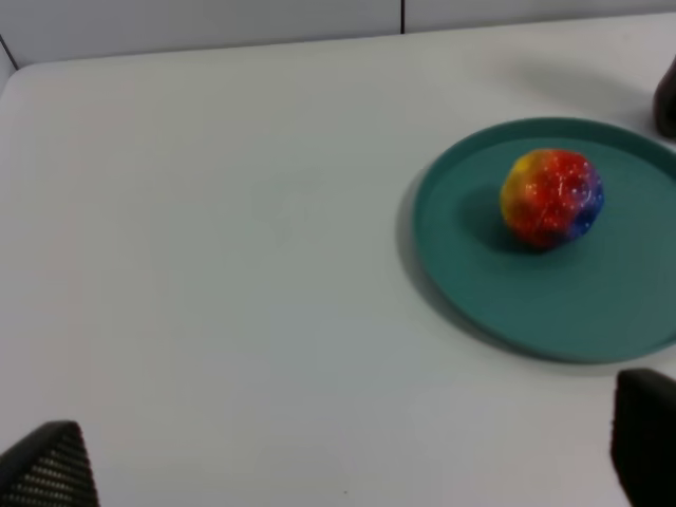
Prompt: distance from camera to pixel 314,156? (Unit: millimetres) Digits only.
Response: 574

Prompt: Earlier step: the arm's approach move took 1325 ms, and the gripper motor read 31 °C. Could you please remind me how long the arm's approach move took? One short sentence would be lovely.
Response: The arm's approach move took 1325 ms.

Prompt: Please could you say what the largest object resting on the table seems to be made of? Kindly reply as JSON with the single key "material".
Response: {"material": "plastic"}

Prompt: What's the depth of pixel 506,423 in this frame? (Unit: millimetres) Digits only.
Response: 400

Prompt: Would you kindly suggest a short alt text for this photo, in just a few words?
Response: Multicoloured ball on a green plate

Prompt: Say the depth of pixel 362,299. (Unit: millimetres) Digits only.
Response: 469

Prompt: Give the depth of the plate at 560,306 relative to the camera. (Unit: millimetres) Digits only.
Response: 450

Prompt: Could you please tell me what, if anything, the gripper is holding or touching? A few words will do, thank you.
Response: Nothing that can be seen

